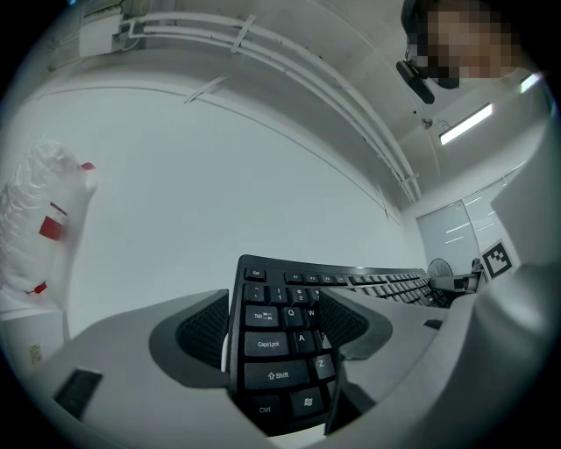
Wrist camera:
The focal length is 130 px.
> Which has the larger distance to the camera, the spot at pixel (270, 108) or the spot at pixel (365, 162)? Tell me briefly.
The spot at pixel (365, 162), it's more distant.
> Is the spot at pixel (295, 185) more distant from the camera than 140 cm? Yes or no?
no
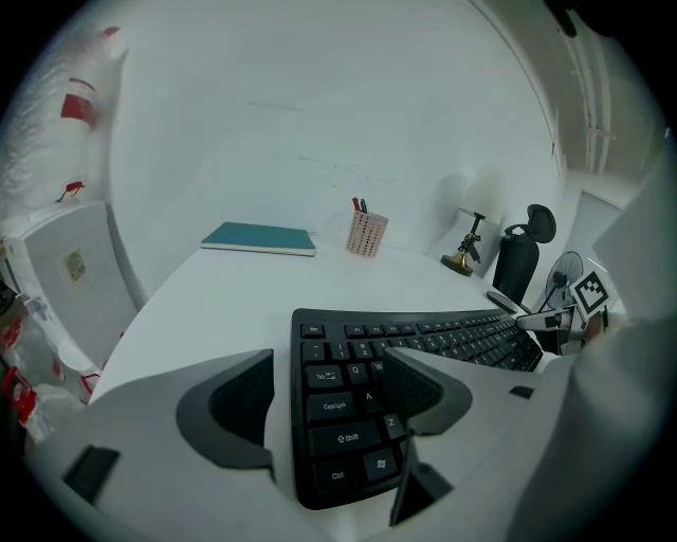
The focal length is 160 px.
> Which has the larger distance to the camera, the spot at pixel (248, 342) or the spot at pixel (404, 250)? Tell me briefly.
The spot at pixel (404, 250), it's more distant.
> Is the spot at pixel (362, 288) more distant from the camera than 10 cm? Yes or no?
yes
